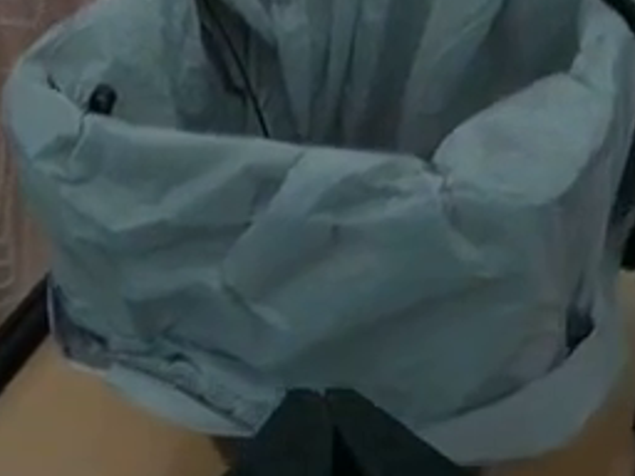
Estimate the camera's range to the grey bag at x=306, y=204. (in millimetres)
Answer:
Approximately 214 millimetres.
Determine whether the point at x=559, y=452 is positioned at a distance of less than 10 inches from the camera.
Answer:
no
